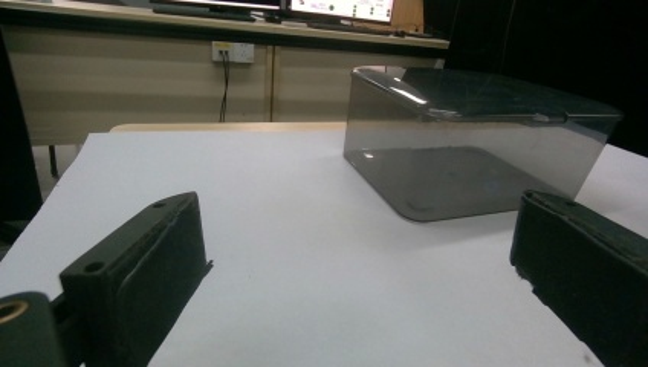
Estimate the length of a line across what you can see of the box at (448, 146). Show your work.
Real span ≈ 25.8 cm
Endpoints: (344, 139), (597, 157)
Apparent span = sqrt((597 - 344)^2 + (157 - 139)^2) = 254 px
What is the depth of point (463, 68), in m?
1.437
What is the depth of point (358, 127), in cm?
36.2
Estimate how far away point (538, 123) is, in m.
0.277
